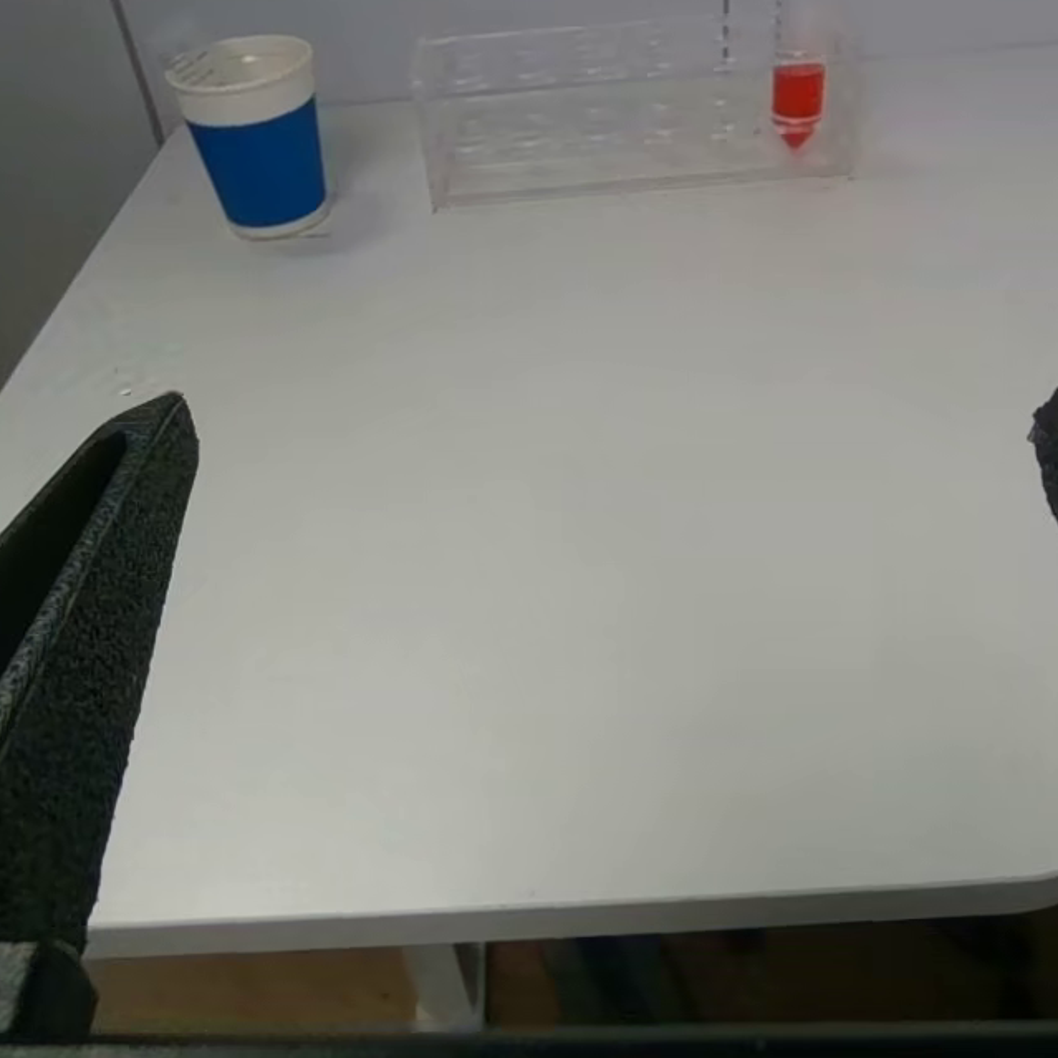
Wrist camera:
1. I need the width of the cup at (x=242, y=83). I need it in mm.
64 mm
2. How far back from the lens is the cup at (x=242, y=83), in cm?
55.0 cm
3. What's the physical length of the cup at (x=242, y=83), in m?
0.114 m
